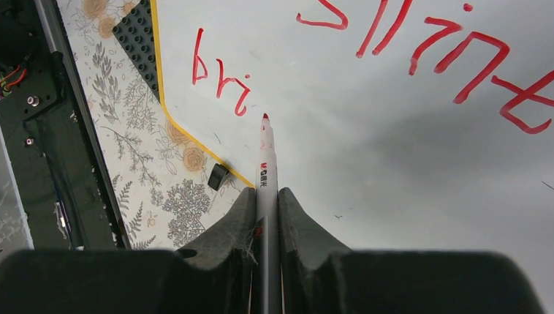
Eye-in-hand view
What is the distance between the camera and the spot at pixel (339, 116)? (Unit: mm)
199

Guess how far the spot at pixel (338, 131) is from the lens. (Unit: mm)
207

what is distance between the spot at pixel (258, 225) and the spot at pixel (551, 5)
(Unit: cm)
13.2

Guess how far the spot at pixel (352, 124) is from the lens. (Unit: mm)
197

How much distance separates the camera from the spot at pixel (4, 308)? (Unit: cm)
3.0

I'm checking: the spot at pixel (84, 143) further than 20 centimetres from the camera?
yes

